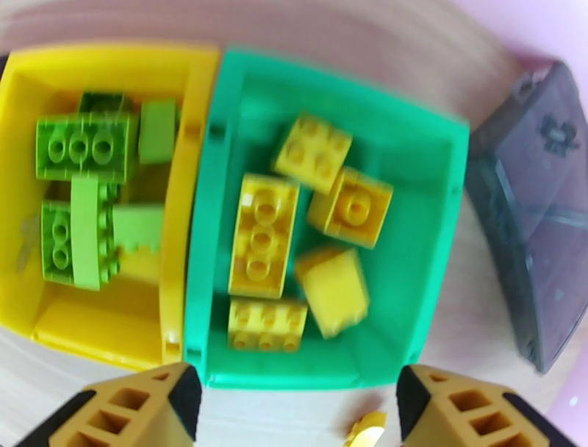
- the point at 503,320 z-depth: 27 cm
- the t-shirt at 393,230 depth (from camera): no t-shirt in this image
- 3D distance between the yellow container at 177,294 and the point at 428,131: 13 cm
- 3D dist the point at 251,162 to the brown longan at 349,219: not in this picture
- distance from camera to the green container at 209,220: 11 cm
